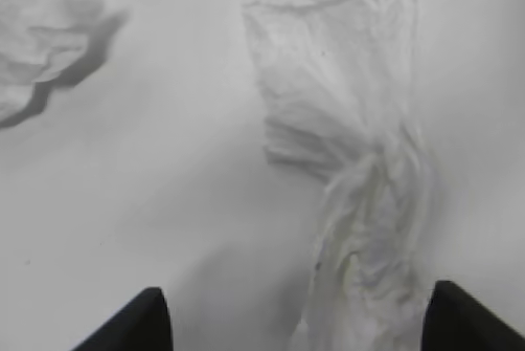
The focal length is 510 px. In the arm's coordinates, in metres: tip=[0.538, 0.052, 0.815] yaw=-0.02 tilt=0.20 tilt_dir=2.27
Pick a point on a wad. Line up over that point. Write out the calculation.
Wad: pixel (359, 292)
Where the gripper would land: (308, 287)
Offset right in the picture: about 0.014 m
Offset up in the picture: about -0.003 m
Picture right, in the arm's axes = (cos(yaw), sin(yaw)) = (cos(-0.02), sin(-0.02)) = (1.000, -0.020)
Picture up, in the arm's axes = (-sin(yaw), cos(yaw)) = (0.020, 1.000)
Move = offset right * picture right + offset up * picture up = 0.014 * (1.000, -0.020) + (-0.003) * (0.020, 1.000) = (0.014, -0.003) m
Target = tip + move = (0.538, 0.052) + (0.014, -0.003) = (0.552, 0.049) m
Length of the move = sqrt(0.014^2 + (-0.003)^2) = 0.014 m
Lined up to begin with (within 0.02 m)? 0.014 < 0.02, so yes
